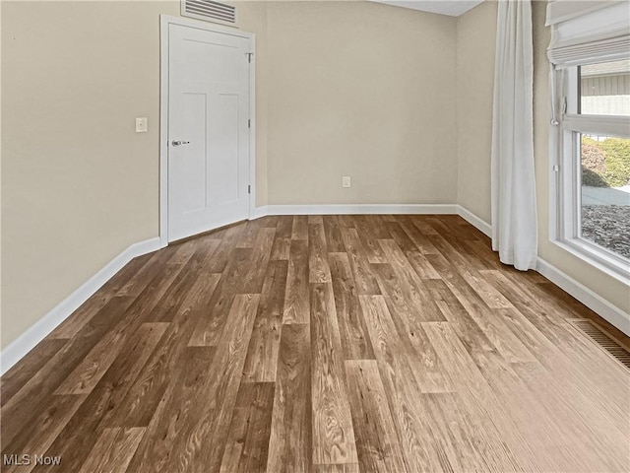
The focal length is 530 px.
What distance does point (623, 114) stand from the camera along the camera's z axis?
2951 mm

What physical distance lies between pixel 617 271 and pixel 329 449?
2132 mm

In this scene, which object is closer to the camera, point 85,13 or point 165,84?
point 85,13

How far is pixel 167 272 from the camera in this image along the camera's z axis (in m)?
3.96

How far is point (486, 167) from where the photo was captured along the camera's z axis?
5.25 m

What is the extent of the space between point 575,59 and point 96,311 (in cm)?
331

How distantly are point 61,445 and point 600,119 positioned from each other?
3228 millimetres

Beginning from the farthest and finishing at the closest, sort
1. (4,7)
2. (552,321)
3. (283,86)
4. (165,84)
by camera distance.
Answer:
(283,86) > (165,84) > (552,321) > (4,7)

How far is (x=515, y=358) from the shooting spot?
251 cm

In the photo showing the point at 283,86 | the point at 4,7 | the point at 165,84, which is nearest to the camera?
the point at 4,7

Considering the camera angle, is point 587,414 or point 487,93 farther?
point 487,93

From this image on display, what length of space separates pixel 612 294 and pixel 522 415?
131cm

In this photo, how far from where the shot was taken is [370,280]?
3.73m

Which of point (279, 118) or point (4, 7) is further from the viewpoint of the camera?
point (279, 118)

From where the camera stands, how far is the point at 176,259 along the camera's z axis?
4.31m

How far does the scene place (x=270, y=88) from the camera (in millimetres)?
6016

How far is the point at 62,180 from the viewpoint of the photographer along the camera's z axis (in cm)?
307

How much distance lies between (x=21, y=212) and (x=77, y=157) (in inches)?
30.0

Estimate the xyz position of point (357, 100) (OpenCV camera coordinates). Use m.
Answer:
(0.50, -1.60, 6.15)

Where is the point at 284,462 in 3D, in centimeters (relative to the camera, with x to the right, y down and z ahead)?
(-10, 75, 174)

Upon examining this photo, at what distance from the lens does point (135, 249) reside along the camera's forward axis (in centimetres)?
434

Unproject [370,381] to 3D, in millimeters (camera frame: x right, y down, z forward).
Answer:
(242, 631, 2283)

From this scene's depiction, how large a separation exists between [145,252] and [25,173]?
1.87 m
